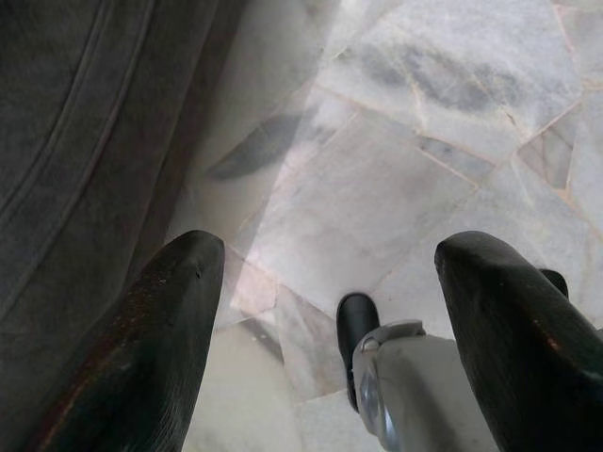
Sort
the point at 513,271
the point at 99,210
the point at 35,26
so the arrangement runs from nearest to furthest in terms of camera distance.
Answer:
the point at 513,271, the point at 35,26, the point at 99,210

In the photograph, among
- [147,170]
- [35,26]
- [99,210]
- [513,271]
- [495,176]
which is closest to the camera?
[513,271]

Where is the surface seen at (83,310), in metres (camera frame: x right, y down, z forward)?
(-0.212, 0.080, 0.361)

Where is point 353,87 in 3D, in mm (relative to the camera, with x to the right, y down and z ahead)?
(82, -240, 657)

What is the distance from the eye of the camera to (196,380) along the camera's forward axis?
0.270ft

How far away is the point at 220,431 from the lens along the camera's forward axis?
0.650 metres

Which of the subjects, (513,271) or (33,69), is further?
(33,69)

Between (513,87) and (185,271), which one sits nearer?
(185,271)

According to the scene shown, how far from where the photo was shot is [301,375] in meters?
0.644

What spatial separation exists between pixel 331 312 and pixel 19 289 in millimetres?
450

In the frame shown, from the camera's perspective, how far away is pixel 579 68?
0.633 m

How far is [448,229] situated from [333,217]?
193mm

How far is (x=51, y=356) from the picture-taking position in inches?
13.39

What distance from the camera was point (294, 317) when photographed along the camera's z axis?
64.9 centimetres

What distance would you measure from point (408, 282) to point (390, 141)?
0.240 meters

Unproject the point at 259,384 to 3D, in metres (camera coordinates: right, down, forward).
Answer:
(-0.079, 0.270, 0.649)

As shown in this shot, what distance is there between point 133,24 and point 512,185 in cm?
58.9

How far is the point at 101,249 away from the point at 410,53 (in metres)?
0.570

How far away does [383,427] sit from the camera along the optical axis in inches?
9.46

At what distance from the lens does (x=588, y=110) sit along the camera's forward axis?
630mm

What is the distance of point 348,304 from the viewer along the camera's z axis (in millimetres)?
631

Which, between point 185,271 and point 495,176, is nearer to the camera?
point 185,271

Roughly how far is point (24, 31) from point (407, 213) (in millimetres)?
538
